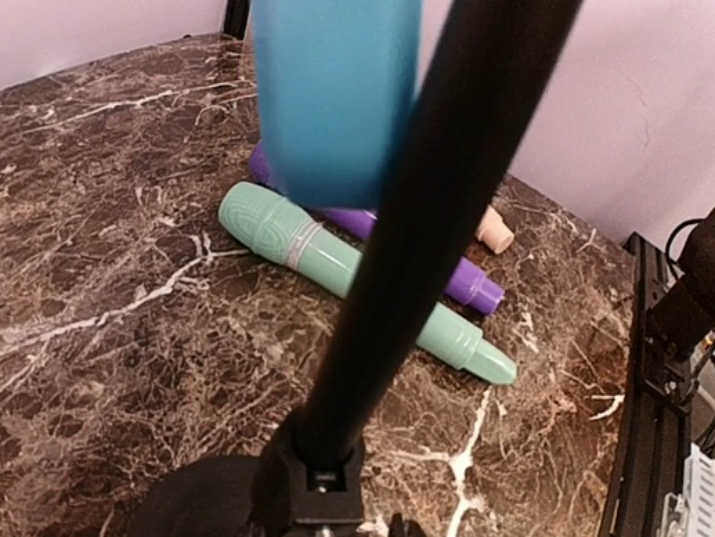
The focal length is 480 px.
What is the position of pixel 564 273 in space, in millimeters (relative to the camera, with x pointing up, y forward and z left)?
(-3, 455, -212)

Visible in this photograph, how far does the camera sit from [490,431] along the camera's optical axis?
289mm

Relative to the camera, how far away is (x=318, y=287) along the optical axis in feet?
1.10

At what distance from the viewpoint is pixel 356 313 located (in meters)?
0.07

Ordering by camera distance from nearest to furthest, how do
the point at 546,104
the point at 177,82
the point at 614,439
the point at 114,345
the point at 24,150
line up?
the point at 114,345 → the point at 614,439 → the point at 24,150 → the point at 177,82 → the point at 546,104

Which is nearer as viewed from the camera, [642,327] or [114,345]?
[114,345]

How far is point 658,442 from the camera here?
32.3 cm

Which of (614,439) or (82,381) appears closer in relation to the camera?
(82,381)

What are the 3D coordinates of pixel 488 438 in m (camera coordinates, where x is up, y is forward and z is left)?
(-0.107, 0.284, -0.086)

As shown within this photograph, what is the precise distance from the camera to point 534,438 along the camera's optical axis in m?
0.29

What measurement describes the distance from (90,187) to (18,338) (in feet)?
0.51

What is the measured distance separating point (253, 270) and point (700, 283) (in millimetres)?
388

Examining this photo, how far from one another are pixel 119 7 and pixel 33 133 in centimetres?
27.9

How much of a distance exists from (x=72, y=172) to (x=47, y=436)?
240 millimetres

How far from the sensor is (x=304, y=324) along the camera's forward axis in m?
0.31

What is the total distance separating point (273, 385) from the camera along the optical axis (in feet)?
0.87

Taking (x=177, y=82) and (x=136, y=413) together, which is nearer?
(x=136, y=413)

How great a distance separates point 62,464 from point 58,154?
0.29 metres

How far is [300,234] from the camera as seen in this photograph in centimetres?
31.3

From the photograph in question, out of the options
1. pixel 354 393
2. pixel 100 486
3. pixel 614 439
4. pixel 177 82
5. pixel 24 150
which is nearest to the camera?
pixel 354 393

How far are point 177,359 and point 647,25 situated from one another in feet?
2.06

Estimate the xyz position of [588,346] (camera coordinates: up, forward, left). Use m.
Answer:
(-0.066, 0.382, -0.205)

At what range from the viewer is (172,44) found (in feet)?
1.97
